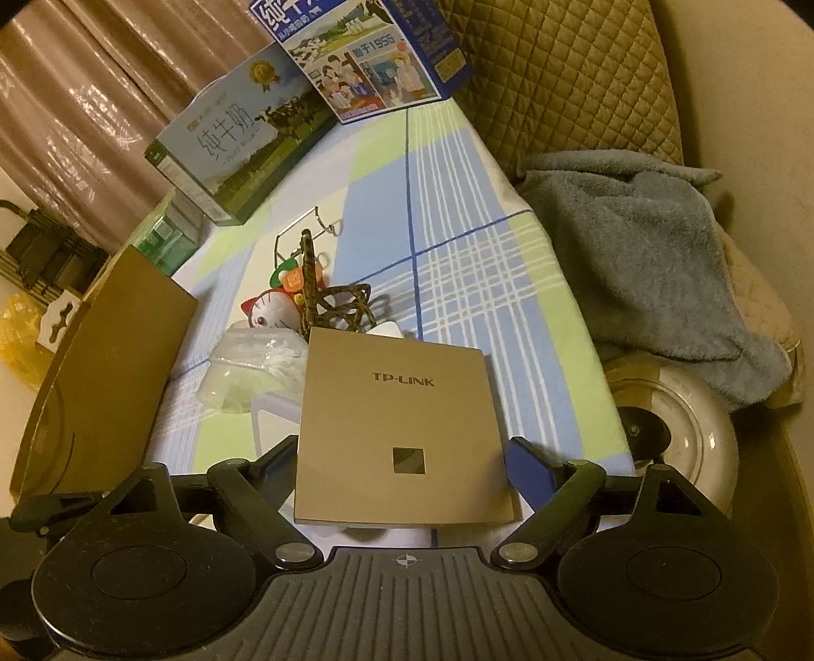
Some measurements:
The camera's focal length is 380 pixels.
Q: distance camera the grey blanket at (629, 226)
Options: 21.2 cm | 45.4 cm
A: 45.4 cm
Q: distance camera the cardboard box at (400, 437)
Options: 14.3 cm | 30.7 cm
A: 14.3 cm
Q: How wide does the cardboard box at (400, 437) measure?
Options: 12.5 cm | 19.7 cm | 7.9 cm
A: 7.9 cm
